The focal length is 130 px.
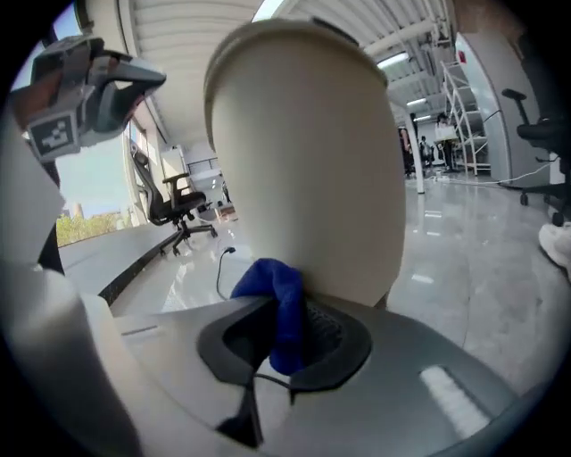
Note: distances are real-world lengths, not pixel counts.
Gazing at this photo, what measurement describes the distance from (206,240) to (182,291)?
0.80 meters

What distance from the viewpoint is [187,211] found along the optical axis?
43.35 inches

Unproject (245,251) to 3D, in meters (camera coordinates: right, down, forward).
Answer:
(-0.204, 0.124, 0.612)

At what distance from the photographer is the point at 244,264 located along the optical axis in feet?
1.78

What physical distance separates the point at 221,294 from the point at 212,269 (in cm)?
23.4

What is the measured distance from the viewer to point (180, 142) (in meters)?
2.94

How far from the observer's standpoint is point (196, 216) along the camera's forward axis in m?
2.53

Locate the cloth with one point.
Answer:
(281,303)

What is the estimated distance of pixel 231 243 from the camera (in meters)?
0.88

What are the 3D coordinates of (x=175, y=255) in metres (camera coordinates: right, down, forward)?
(-0.931, 0.253, 0.898)

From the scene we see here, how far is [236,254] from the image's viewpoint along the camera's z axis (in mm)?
597

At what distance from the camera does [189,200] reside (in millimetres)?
1001

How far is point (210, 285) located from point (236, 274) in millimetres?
111

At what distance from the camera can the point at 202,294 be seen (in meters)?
0.39

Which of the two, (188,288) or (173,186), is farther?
(173,186)

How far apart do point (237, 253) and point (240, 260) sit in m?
0.04

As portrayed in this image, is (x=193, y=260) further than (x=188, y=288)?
Yes
